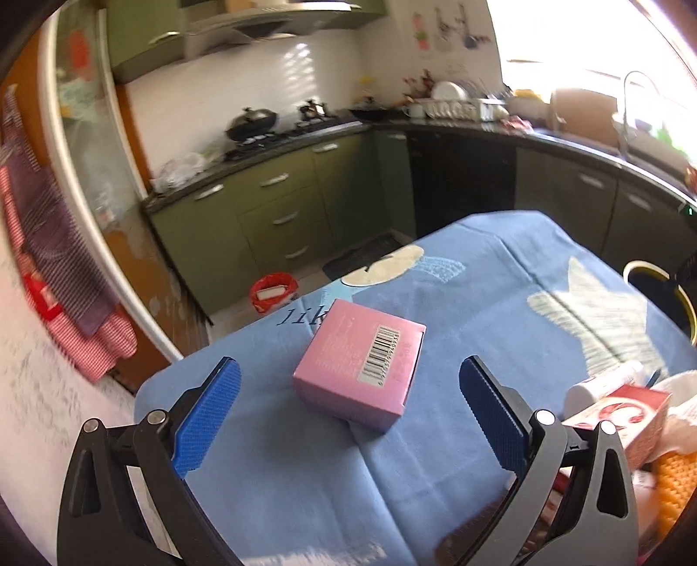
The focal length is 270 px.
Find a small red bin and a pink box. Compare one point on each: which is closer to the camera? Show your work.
Small red bin: at (273, 293), depth ≈ 123.1 cm
Pink box: at (362, 370), depth ≈ 17.7 cm
Compare the depths: 17.7 < 123.1
Closer: pink box
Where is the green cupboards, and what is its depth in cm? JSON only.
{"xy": [279, 209], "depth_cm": 132.3}
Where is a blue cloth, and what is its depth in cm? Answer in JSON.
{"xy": [479, 305], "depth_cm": 26.9}
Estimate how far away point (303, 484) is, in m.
0.167
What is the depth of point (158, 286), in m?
0.869
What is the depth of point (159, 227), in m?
1.024
